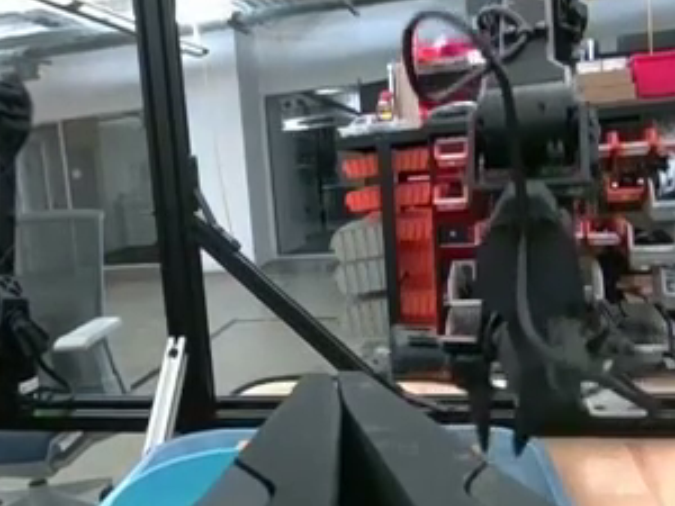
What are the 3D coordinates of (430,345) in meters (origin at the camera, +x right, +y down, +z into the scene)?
(0.071, 0.072, 0.575)

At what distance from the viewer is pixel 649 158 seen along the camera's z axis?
2.168m

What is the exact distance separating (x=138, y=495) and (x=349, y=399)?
1.341 feet

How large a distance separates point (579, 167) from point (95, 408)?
0.601 m

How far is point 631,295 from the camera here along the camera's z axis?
7.526 ft

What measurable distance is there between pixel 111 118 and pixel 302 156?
4.643ft

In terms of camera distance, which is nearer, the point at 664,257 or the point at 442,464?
the point at 442,464

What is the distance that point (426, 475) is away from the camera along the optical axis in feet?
0.236

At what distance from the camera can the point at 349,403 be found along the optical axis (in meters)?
0.092

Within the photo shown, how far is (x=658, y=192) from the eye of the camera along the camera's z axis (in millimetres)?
2150

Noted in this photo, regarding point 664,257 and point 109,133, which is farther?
point 109,133

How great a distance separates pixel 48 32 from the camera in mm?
5164

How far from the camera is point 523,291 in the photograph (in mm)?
459

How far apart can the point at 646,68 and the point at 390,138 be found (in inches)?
31.95

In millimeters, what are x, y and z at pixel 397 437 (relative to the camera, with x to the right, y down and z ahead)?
(6, 20, 81)

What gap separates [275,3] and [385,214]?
3.224 m

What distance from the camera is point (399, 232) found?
8.872 ft

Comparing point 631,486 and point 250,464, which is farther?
point 631,486

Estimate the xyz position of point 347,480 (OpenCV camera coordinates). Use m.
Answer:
(0.001, 0.027, 0.088)

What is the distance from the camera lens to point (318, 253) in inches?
214.13

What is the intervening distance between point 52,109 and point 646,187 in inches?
169.14

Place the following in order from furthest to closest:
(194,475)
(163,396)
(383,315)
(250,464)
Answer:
(383,315) → (163,396) → (194,475) → (250,464)

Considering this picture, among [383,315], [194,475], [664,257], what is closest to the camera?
[194,475]
